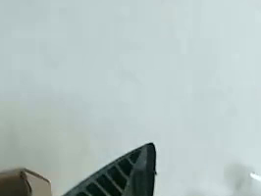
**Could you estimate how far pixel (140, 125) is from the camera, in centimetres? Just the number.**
31.5

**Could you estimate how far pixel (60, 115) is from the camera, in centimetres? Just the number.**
32.4

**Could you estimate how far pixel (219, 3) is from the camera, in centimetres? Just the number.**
34.9

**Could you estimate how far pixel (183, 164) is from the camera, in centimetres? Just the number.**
30.2

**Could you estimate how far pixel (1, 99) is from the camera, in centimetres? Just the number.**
33.4

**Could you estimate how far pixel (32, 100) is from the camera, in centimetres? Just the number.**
33.1

